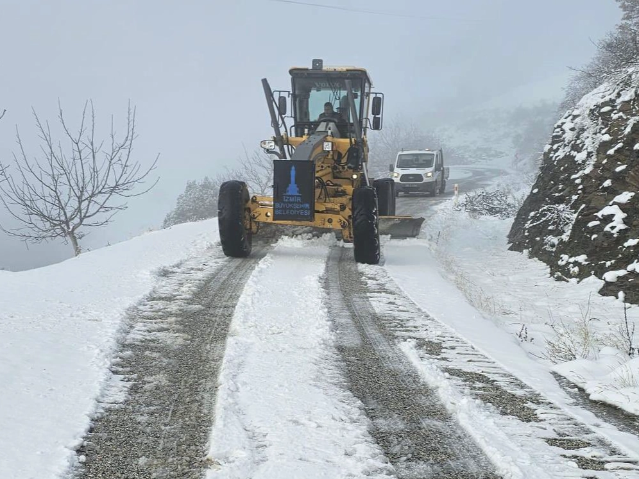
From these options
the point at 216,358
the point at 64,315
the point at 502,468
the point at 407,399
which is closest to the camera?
the point at 502,468

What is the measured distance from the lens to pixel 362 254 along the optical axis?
9506mm

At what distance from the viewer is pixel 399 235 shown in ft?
42.3

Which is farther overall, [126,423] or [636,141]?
[636,141]

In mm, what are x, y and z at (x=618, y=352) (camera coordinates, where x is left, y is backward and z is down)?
(-2864, -5533, 1083)

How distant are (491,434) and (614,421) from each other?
0.90 metres

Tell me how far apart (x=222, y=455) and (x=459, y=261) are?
10630mm

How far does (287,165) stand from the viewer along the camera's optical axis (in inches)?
365

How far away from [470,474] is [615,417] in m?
1.40

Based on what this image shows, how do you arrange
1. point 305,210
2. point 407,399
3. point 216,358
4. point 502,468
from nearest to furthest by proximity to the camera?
1. point 502,468
2. point 407,399
3. point 216,358
4. point 305,210

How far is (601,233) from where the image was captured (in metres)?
9.71

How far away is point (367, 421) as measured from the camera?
11.1ft

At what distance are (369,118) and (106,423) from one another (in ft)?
29.9

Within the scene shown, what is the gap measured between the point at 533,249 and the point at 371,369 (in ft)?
30.9

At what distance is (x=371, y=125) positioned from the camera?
11.3m

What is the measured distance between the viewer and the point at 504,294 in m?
10.0

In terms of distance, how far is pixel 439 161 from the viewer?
27204 millimetres

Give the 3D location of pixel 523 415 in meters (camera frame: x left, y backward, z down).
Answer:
(-1.26, -3.56, 1.09)

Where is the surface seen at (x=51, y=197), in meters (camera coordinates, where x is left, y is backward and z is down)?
(8.52, -17.85, -1.32)

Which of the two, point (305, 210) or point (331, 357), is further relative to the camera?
point (305, 210)

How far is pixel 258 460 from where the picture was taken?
2808 mm

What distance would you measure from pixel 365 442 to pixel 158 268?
19.4ft

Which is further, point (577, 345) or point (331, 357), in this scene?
point (577, 345)
